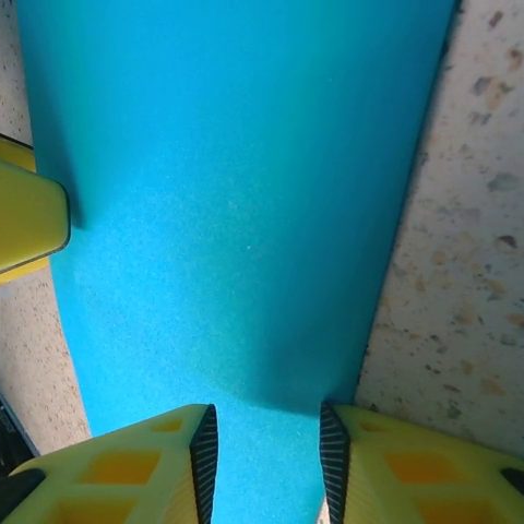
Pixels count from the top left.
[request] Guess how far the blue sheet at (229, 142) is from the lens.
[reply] Looks like 0.095 m.
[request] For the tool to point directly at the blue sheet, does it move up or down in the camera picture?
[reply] It's up.
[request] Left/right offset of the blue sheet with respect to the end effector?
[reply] Looks like 0.009 m left.
